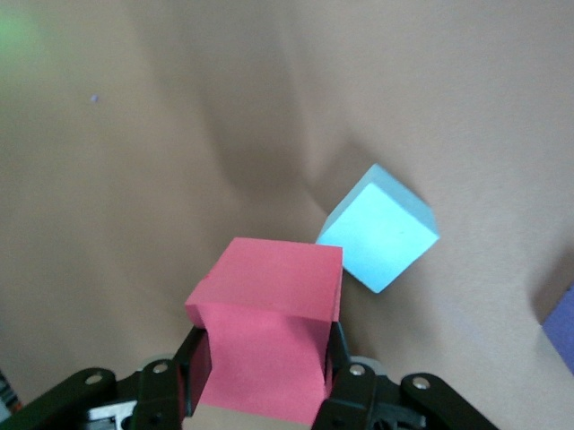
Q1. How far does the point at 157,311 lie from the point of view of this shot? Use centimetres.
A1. 39.1 cm

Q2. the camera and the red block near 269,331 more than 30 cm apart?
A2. No

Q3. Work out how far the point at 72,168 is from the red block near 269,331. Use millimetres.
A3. 321 mm

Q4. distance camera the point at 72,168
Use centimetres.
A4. 35.0 cm

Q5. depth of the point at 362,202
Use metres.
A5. 0.228 m

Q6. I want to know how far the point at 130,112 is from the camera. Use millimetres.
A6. 312 mm

